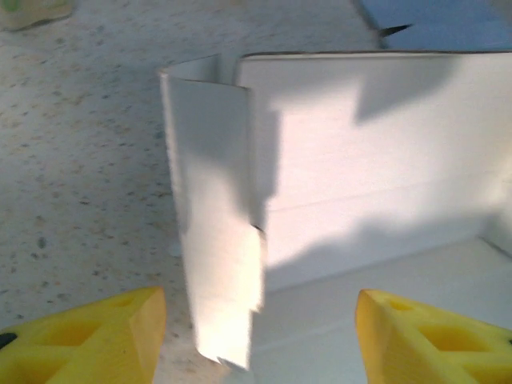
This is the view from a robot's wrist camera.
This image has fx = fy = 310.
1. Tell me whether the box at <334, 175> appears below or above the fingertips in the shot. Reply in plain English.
The box at <334, 175> appears above the fingertips in the shot.
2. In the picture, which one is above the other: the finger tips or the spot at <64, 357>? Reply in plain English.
In the picture, the finger tips are above the spot at <64, 357>.
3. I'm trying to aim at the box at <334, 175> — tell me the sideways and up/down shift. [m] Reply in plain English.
Move 0.035 metres to the right and 0.011 metres up to align with the box at <334, 175>.
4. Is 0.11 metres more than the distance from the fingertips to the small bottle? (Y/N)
N
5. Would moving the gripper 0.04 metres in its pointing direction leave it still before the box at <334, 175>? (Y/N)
Y
